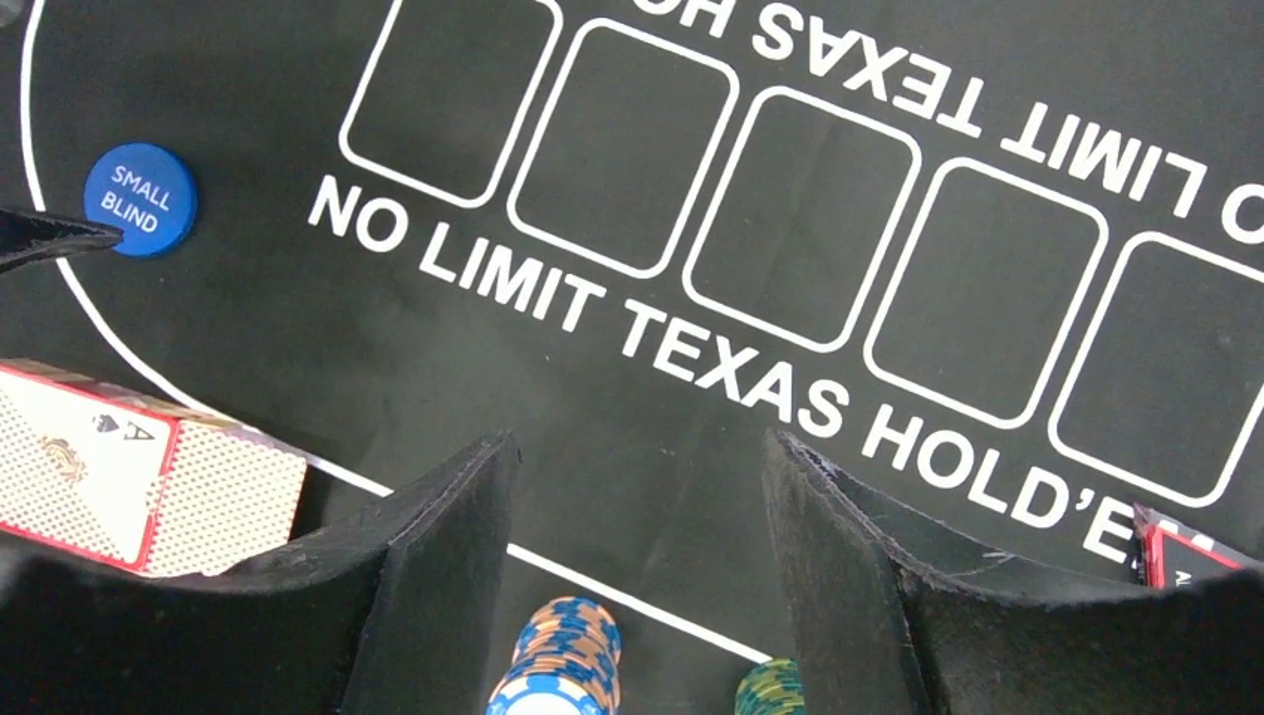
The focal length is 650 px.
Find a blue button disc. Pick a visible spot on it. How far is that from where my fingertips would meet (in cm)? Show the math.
Where the fingertips would meet: pixel (635, 481), depth ≈ 14.8 cm
Blue button disc: pixel (137, 192), depth ≈ 27.6 cm
Forward = object depth - fingertip depth = 27.6 - 14.8 = 12.8 cm
Right of the fingertips ≈ -21.6 cm
Down from the fingertips ≈ -10.1 cm
Total distance = sqrt(forward^2 + right^2 + down^2) = sqrt(12.8^2 + (-21.6)^2 + (-10.1)^2) = 27.1 cm
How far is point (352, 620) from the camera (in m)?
0.064
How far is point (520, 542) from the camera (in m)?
0.270
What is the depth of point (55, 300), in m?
0.283
